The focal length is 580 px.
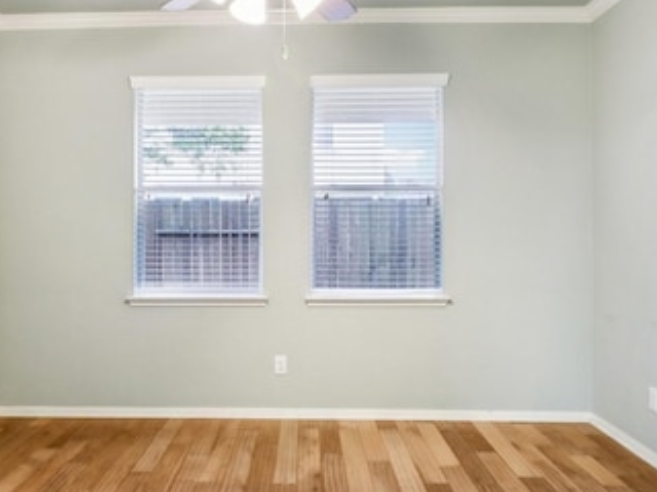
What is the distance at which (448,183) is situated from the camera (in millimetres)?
3872

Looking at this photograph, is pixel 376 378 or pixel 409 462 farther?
pixel 376 378

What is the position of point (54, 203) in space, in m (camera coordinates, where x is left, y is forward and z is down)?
(1.87, 3.81, -0.29)

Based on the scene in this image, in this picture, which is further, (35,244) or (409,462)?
(35,244)

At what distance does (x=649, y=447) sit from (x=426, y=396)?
1.27 metres

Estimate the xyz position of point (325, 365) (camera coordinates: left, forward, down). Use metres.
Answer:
(0.03, 3.87, 0.80)

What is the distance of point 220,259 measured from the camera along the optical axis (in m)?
3.90

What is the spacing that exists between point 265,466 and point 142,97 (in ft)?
8.17

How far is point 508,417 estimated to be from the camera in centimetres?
390

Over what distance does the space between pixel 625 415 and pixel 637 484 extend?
2.04ft

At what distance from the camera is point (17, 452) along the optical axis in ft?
10.6

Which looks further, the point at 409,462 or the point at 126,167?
the point at 126,167

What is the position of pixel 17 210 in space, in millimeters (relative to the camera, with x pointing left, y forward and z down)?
(2124, 3811, -246)

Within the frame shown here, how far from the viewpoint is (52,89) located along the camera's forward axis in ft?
12.5

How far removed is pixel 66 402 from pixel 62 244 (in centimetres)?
107

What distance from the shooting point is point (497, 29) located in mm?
3866

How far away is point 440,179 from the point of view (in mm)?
3891

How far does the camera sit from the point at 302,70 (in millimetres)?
3823

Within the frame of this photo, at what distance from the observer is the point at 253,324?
3862mm

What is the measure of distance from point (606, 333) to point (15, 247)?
12.9 ft

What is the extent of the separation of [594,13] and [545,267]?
5.52ft
